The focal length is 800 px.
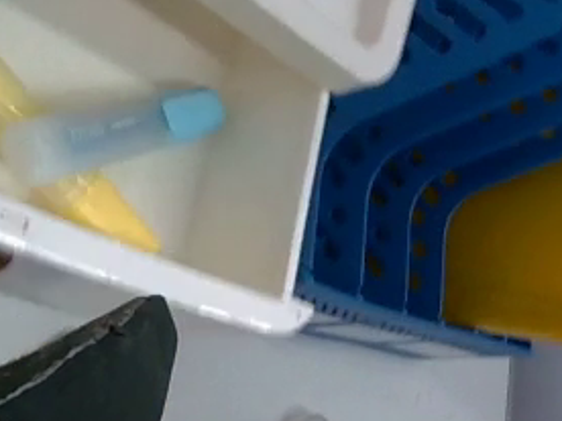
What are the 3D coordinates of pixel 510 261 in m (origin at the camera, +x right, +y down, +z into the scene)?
(0.179, 0.040, 0.608)

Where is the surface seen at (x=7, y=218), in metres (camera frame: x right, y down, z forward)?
(-0.079, 0.003, 0.248)

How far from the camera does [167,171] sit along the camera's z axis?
37.5cm

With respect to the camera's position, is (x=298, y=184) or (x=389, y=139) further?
(x=389, y=139)

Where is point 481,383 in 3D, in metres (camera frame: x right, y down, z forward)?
(0.225, 0.194, 0.870)

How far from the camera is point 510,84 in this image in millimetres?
484

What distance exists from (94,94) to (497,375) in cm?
68.0

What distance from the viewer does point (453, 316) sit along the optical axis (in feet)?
2.075

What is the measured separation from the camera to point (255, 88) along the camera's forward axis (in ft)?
1.254

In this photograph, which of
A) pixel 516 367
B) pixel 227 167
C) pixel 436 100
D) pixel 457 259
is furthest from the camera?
pixel 516 367

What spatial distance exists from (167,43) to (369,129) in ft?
0.675

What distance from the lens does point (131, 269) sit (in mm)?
277

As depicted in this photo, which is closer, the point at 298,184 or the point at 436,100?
the point at 298,184

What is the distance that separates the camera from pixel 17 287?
0.300m

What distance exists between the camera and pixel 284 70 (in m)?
0.373

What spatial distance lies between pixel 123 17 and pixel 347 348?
42.5 cm

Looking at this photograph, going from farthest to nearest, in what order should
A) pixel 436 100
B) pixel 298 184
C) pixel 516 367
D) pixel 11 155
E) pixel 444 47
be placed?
1. pixel 516 367
2. pixel 436 100
3. pixel 444 47
4. pixel 298 184
5. pixel 11 155

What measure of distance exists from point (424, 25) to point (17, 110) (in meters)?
0.266

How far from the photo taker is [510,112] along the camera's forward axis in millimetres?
531

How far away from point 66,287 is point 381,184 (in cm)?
34.4

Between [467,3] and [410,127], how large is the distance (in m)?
0.095

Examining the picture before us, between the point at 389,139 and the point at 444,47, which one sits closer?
the point at 444,47

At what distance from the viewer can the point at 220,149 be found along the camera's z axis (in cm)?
38.4
